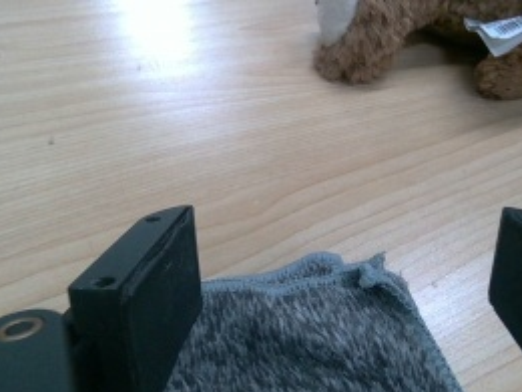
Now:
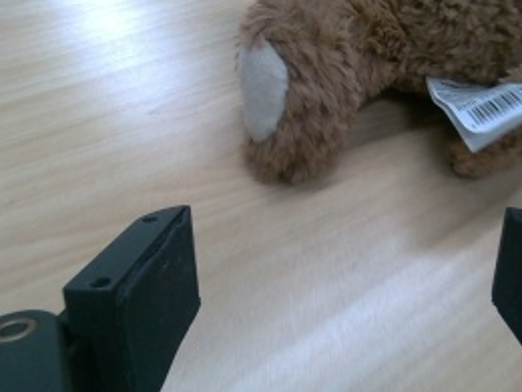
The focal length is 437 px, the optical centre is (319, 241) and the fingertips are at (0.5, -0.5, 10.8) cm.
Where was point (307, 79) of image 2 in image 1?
out of view
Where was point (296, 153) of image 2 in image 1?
[358, 54]
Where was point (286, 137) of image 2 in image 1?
[352, 38]
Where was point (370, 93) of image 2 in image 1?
[417, 23]
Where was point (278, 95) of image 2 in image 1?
[351, 4]
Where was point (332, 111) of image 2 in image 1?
[389, 21]
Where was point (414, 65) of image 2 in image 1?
[455, 4]
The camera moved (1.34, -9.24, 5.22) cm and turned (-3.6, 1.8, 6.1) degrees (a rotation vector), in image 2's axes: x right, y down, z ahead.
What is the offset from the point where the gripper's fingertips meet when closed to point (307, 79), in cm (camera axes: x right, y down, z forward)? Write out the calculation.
Same point in image 1: out of view, so can't triangulate
Depth: about 19.6 cm
Right of the camera = (x - centre x) * depth / focal length = (307 - 319) * 19.6 / 437 = -0.5 cm
Down from the camera = (y - centre y) * depth / focal length = (79 - 241) * 19.6 / 437 = -7.3 cm
Offset = (right, down, depth) - fingertips = (-0.5, -7.3, 19.6) - (0.5, -0.5, 10.8) = (-1.0, -6.8, 8.8) cm
Would closing now pinch that exact spot? no
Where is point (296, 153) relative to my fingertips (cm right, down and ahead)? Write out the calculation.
Same point in image 1: (358, 54)
Lens distortion: small
Without the rotation = (358, 54) rotated by (3.6, -1.8, -6.1) degrees = (323, 18)
Shift in y = 18 - 153 = -135 px
Pixels from centre = 18 - 241 = -223 px
Depth = (focal length * move down - pixels from centre * move ahead) / shift = (437 * (-9.24) - (-223) * 5.22) / (-135) = (-4037.88 - (-1164.06)) / (-135) = -2873.82 / (-135) = 21.3 cm
Right of the camera = (x - centre x) * depth / focal length = (296 - 319) * 21.3 / 437 = -1.1 cm
Down from the camera = (y - centre y) * depth / focal length = (153 - 241) * 21.3 / 437 = -4.3 cm
Offset = (right, down, depth) - fingertips = (-1.1, -4.3, 21.3) - (0.5, -0.5, 10.8) = (-1.6, -3.8, 10.5) cm
Would closing now pinch that exact spot? no
